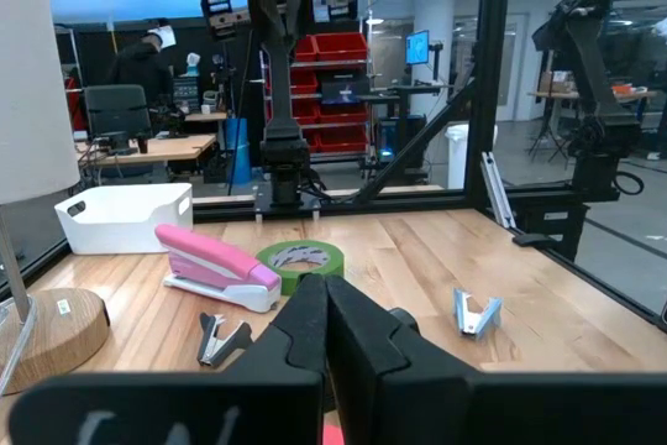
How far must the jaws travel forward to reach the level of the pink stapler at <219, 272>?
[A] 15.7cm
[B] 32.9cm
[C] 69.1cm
B
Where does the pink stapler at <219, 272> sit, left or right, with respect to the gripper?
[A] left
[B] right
A
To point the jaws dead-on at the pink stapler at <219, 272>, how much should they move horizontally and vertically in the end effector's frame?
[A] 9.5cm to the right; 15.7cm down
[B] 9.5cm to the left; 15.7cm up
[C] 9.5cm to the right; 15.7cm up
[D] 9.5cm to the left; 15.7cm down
D
